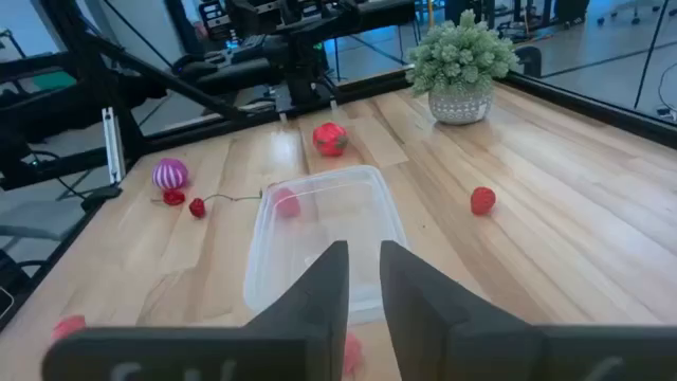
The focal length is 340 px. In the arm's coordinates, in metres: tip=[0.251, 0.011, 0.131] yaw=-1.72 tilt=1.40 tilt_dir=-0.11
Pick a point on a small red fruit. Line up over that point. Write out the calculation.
Small red fruit: at (286, 200)
Where the gripper would land: below the picture
Offset right in the picture ≈ -0.092 m
Offset up in the picture ≈ 0.228 m
Picture right, in the arm's axes = (cos(yaw), sin(yaw)) = (cos(-1.72), sin(-1.72)) = (-0.149, -0.989)
Picture up, in the arm's axes = (-sin(yaw), cos(yaw)) = (0.989, -0.149)
Move = offset right × picture right + offset up × picture up = -0.092 × (-0.149, -0.989) + 0.228 × (0.989, -0.149) = (0.239, 0.057) m
Target = tip + move = (0.251, 0.011) + (0.239, 0.057) = (0.490, 0.068) m
Length of the move = √(0.239² + 0.057²) = 0.246 m
Lined up before moving (within 0.02 m)? 0.246 ≥ 0.02, so no
